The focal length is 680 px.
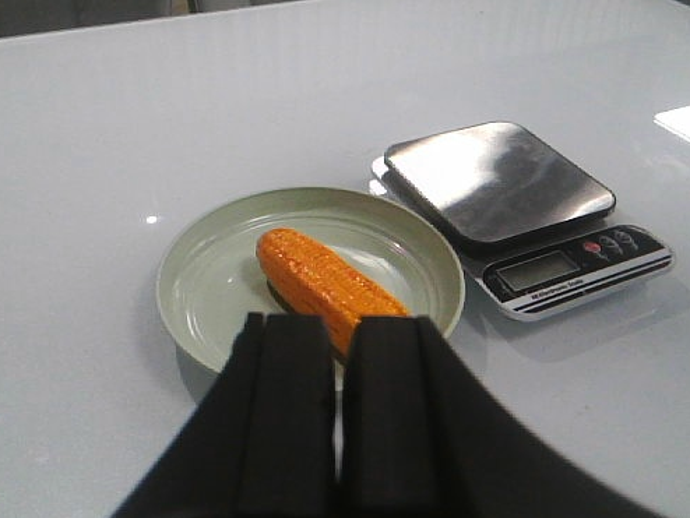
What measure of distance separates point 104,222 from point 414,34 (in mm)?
491

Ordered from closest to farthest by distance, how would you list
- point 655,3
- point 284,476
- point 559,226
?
point 284,476, point 559,226, point 655,3

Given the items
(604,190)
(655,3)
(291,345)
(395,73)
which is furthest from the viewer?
(655,3)

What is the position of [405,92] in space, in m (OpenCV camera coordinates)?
(0.065, -0.177, 0.717)

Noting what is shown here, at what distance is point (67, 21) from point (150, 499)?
3.672 feet

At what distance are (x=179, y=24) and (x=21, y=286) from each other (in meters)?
0.492

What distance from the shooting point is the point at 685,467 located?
381 mm

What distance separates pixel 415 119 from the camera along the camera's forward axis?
0.674 m

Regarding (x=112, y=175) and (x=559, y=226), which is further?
(x=112, y=175)

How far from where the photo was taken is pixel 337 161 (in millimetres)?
607

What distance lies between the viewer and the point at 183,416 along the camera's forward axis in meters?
0.391

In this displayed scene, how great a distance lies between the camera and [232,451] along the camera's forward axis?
81 millimetres

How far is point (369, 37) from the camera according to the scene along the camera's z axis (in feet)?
2.748

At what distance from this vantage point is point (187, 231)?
47.3 centimetres

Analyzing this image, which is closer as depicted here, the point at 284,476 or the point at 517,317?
the point at 284,476

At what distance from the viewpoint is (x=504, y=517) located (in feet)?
0.225

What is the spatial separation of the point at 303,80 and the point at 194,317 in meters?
0.382

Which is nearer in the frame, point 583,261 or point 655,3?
point 583,261

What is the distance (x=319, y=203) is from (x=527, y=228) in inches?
6.08

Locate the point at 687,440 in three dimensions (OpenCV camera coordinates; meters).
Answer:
(0.190, 0.100, 0.394)

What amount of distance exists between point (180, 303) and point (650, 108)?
532 millimetres

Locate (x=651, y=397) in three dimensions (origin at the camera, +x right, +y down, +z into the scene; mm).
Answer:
(181, 81, 416)

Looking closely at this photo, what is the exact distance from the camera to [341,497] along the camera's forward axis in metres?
0.083
